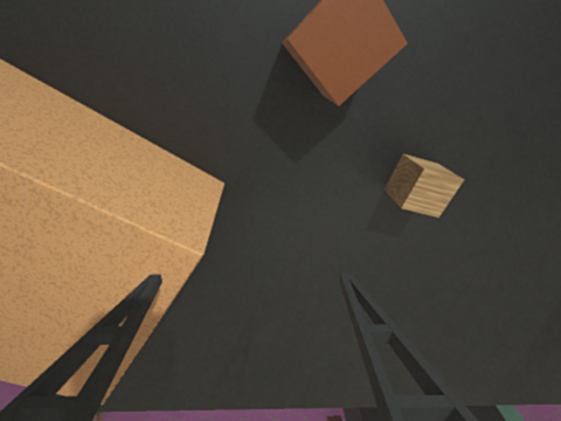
<question>Give me the range from the camera to the box located at [29, 220]. Use inches. Leave out the unit.</question>
<answer>4.0</answer>
<question>Tell me the distance from the camera to pixel [496, 66]. Use inches. Leave out the unit.</question>
<answer>6.1</answer>
<question>What distance is there between the box located at [29, 220] and the block located at [344, 45]? Use inches. Leave out the unit.</question>
<answer>5.7</answer>
<question>i need the depth for the block located at [344, 45]
Use inches. Leave out the unit.</question>
<answer>4.5</answer>
<question>Camera-to-pixel [402, 90] range? Use inches. Leave out the unit.</question>
<answer>6.3</answer>
<question>Which lies at a shorter distance from the camera: pixel [332, 268] or pixel [497, 97]?</question>
<answer>pixel [497, 97]</answer>
<question>Distance of pixel [228, 330] from camera < 20 inches?</question>
<answer>yes</answer>
<question>How far does pixel [229, 96] lie from the point of view of this shot? Use inches. Leave out the unit.</question>
<answer>6.1</answer>
